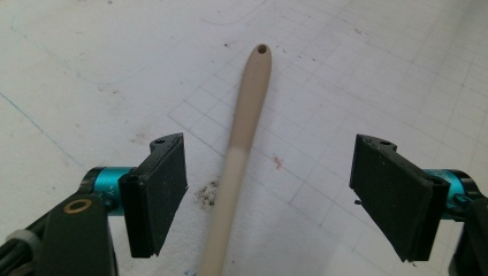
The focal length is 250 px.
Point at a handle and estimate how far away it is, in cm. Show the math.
Location: (242, 132)
Edge pixels: (225, 158), (246, 163)
Size in the image = √((246 − 225)² + (163 − 158)²) = 22 px
Actual size ≈ 1.6 cm
Distance from the camera = focal length × actual size ÷ size in the image = 250 × 1.6 ÷ 22 = 18.2 cm
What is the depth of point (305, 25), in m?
0.275
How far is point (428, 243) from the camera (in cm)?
6.9
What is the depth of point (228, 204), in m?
0.168
